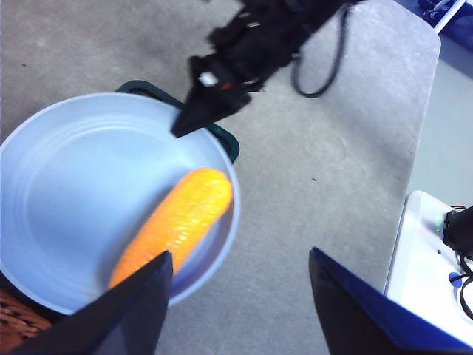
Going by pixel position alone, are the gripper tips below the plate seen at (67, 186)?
yep
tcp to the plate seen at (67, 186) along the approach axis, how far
about 18.9cm
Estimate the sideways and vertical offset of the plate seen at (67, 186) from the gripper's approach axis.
left by 16.5cm / down by 4.7cm
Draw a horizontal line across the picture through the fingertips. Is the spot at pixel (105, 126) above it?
yep
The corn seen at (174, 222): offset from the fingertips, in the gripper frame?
left by 6.0cm / down by 6.6cm / forward by 15.2cm
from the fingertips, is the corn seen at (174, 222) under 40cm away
yep
